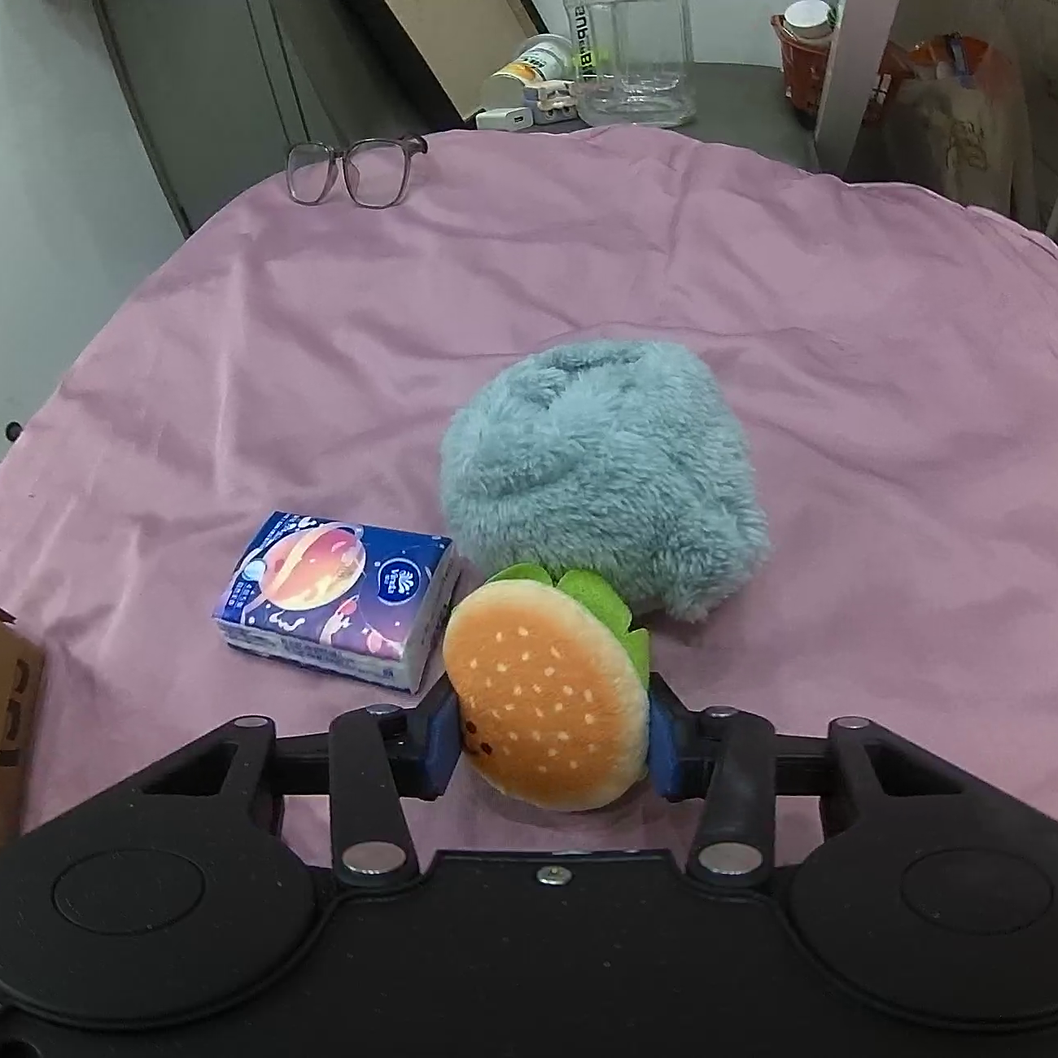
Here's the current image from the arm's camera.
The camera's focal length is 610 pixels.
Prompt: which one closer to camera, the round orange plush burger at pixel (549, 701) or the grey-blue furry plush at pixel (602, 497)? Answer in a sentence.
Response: Of the round orange plush burger at pixel (549, 701) and the grey-blue furry plush at pixel (602, 497), nearest the camera position is the round orange plush burger.

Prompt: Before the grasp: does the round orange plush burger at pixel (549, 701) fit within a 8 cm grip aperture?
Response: yes

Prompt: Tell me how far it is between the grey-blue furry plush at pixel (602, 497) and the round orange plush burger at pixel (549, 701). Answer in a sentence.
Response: The actual distance between the grey-blue furry plush at pixel (602, 497) and the round orange plush burger at pixel (549, 701) is close to 4.7 cm.

